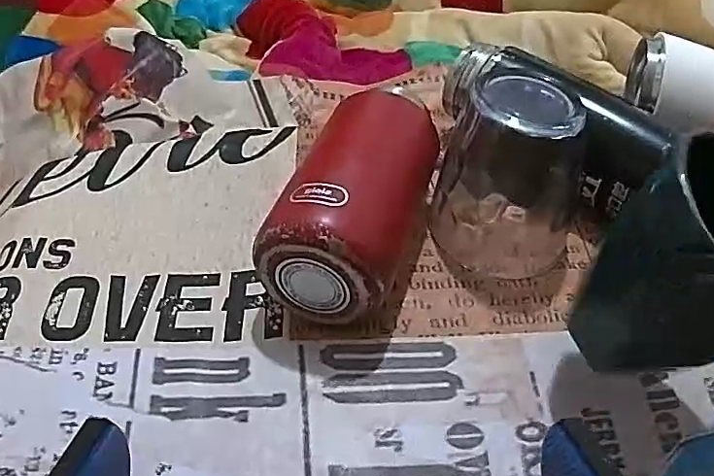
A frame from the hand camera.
What's the minimum gripper opening that fits around the red flask at (331, 244), in centimetres?
5.7
Guess how far the red flask at (331, 244) is from the lens. Give it in centimetres.
22.7
